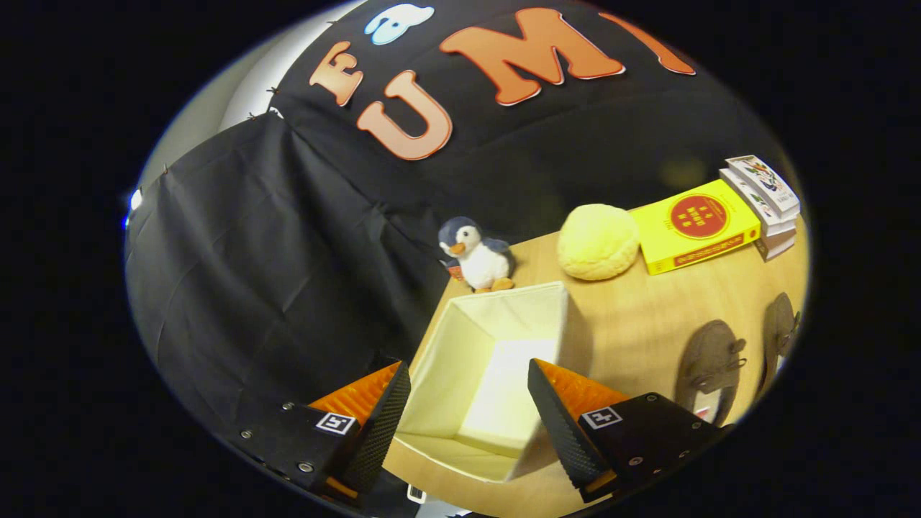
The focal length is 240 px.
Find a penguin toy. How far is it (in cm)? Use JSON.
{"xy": [475, 253], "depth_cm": 50.8}
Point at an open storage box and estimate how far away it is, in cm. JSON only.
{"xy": [504, 316], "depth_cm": 34.6}
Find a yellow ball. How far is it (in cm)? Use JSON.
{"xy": [597, 241], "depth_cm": 33.5}
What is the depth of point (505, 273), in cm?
51.7
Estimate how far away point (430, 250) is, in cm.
99.0
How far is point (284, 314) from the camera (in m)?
0.582
